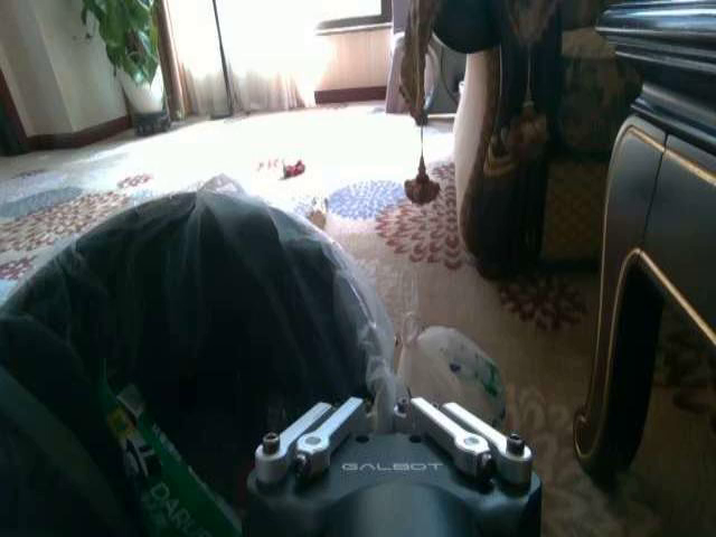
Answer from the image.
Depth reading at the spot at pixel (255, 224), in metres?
About 0.215 metres.

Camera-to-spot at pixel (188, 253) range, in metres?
About 0.220 metres.

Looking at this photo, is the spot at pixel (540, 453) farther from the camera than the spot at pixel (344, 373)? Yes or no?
Yes.

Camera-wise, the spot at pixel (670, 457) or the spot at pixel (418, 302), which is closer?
The spot at pixel (670, 457).

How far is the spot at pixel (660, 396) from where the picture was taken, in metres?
About 0.690 metres.

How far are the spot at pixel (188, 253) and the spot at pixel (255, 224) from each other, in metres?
About 0.044 metres.

